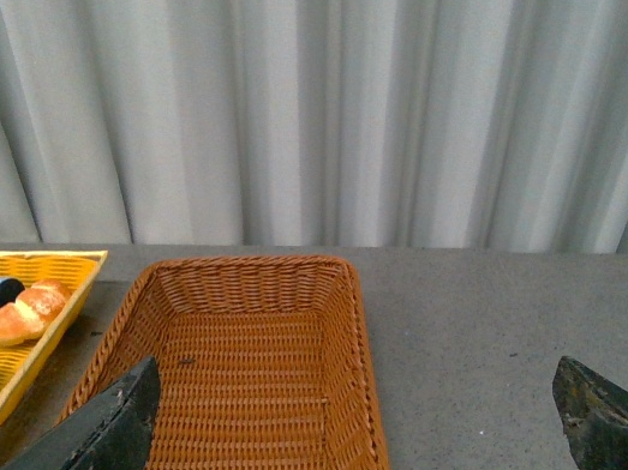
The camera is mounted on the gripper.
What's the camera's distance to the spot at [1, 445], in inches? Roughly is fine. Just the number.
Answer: 16
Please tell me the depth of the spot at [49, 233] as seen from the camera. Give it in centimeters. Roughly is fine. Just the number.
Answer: 74
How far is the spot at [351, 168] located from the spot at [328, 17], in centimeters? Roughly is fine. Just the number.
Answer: 20
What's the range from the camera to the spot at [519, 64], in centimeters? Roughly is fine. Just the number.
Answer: 64
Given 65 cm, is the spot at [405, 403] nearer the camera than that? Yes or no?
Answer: yes
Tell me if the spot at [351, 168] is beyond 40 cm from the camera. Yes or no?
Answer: yes
